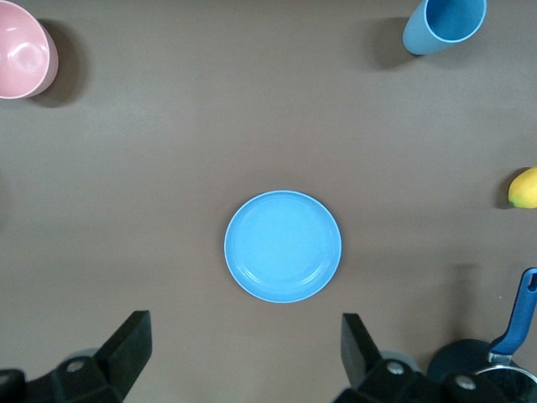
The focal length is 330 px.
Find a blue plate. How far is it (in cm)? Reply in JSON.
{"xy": [282, 243], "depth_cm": 56.6}
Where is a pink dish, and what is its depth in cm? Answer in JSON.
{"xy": [28, 54], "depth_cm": 51.7}
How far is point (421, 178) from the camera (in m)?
0.548
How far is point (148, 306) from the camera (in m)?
0.596
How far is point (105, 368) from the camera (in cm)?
11.2
